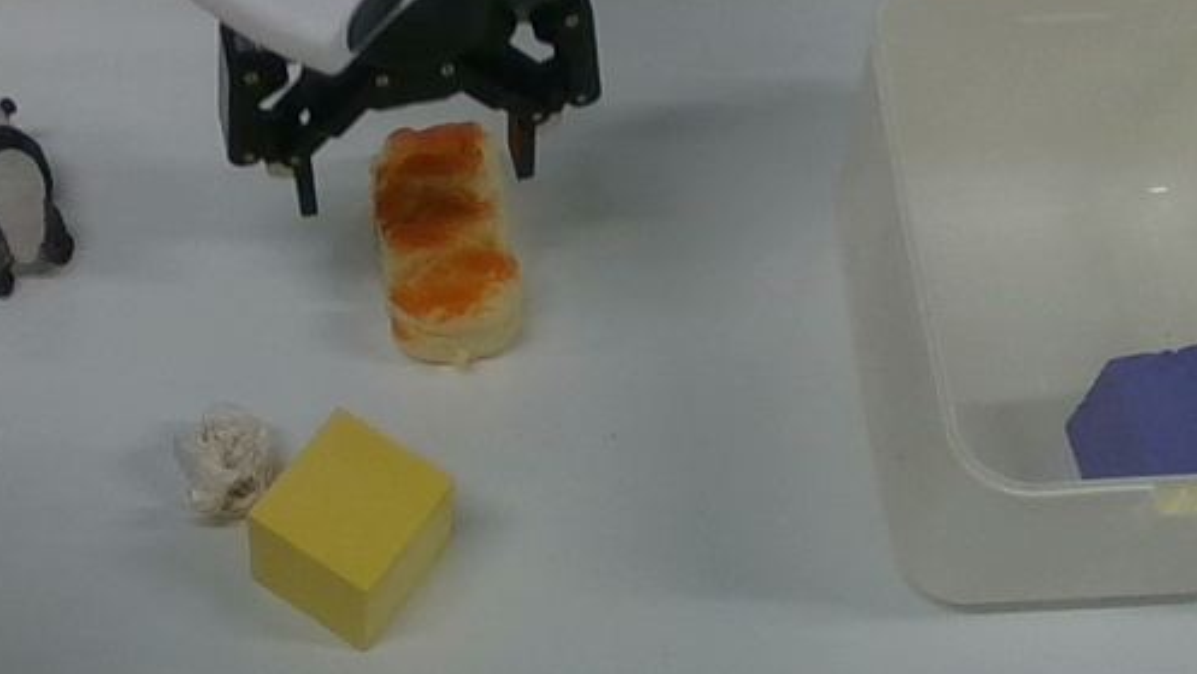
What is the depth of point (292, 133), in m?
0.854
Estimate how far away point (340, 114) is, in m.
0.835
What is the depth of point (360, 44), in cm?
78.2
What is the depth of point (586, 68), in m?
0.848
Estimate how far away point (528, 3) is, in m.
0.819
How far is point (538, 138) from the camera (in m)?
0.890
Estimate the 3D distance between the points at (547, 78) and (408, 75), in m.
0.065
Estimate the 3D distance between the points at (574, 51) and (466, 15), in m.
0.076
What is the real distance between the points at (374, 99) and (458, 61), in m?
0.036
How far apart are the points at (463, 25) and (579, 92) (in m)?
0.094
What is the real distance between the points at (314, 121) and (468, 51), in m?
0.066
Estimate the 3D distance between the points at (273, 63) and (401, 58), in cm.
6.1
